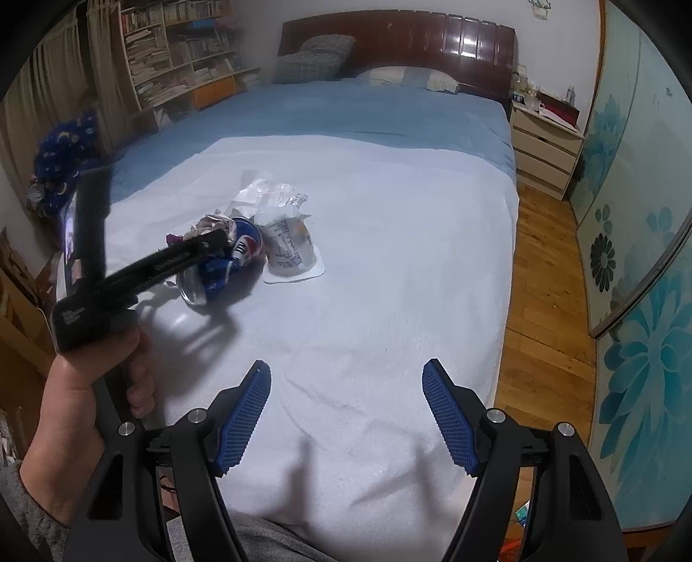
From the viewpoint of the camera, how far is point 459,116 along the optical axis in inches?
28.64

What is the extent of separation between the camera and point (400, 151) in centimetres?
50.0

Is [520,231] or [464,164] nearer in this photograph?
[464,164]

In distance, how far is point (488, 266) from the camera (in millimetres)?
292

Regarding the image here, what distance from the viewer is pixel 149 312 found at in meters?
0.247

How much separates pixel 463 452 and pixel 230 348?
204 millimetres

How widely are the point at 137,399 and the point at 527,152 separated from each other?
1.916 meters

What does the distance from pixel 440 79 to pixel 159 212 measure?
5.132ft

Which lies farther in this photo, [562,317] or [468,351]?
[562,317]

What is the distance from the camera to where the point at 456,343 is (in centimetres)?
22.5

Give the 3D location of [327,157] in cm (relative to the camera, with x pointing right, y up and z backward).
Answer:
(-3.6, 28.2, -48.9)

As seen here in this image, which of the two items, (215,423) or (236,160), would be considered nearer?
(215,423)

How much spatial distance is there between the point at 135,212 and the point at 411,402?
64.9 cm

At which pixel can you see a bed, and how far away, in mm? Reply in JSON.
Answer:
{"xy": [347, 112], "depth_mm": 752}

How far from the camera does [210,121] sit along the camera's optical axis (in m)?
0.958

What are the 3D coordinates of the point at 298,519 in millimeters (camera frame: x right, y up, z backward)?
(-32, -154, -133)

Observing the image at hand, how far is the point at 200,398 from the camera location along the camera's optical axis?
0.613 feet

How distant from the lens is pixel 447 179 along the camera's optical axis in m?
0.401
